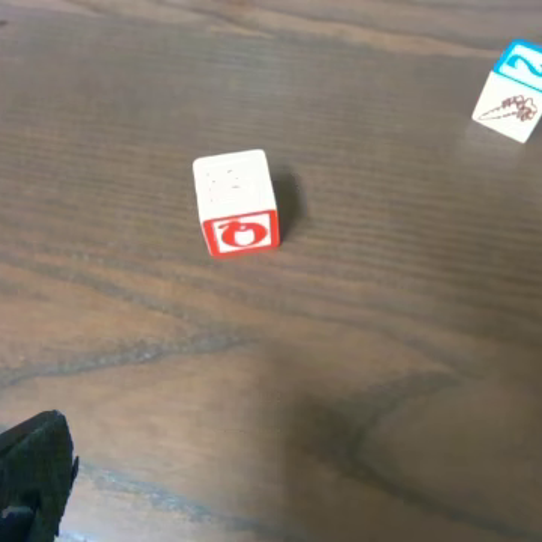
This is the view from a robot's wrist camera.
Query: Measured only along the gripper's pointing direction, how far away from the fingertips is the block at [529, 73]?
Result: Approx. 16.8cm
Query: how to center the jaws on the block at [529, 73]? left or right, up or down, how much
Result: Right 10.3cm, up 6.1cm
